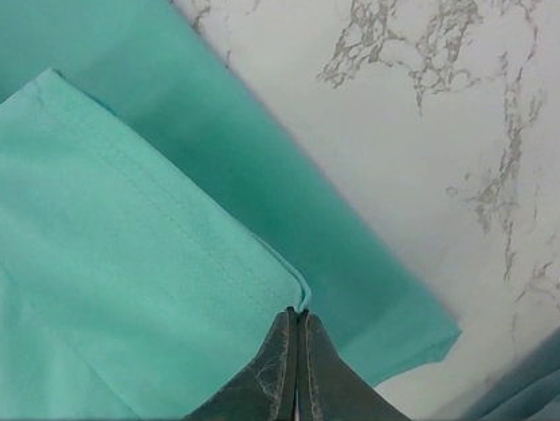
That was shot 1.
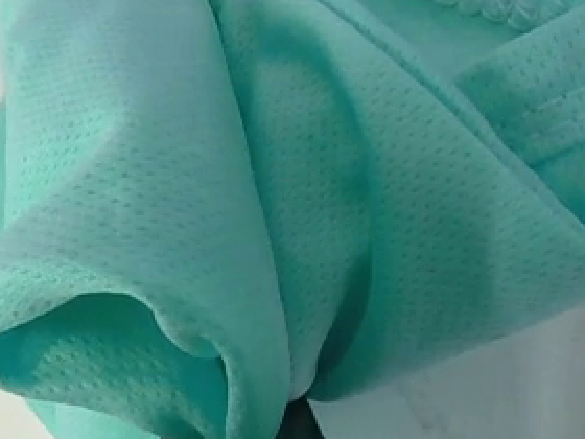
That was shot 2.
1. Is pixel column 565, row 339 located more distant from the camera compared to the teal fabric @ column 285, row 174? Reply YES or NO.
YES
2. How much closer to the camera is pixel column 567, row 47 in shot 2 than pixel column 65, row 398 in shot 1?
10.0 centimeters
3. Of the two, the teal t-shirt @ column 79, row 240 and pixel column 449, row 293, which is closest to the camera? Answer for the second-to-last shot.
the teal t-shirt @ column 79, row 240
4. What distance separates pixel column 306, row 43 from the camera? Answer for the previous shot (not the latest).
~26.9 centimeters
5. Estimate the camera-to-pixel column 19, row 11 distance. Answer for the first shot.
~26.0 centimeters
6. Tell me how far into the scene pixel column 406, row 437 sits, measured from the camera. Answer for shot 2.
~22.1 centimeters
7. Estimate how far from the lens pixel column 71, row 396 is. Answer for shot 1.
~24.5 centimeters
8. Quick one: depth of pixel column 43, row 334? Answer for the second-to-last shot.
~24.6 centimeters
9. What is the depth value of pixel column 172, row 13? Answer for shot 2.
~13.5 centimeters
